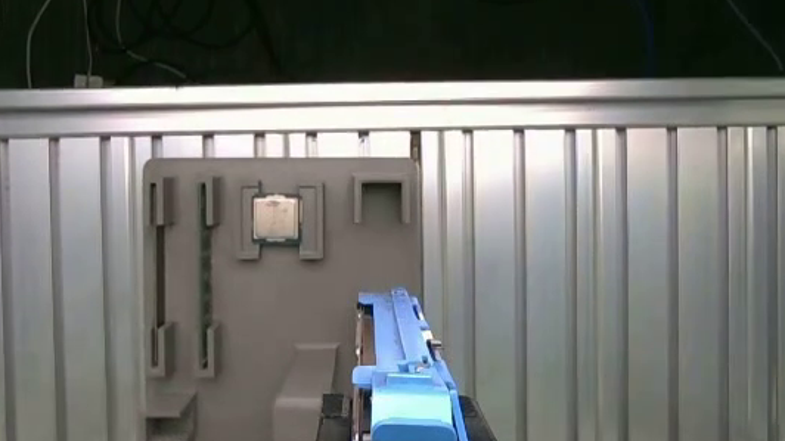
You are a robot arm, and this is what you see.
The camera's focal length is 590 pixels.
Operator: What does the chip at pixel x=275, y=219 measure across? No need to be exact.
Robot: 3 centimeters
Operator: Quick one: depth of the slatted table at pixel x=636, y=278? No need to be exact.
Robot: 45 centimeters
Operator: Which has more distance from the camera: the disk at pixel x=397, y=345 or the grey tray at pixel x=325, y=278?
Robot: the grey tray
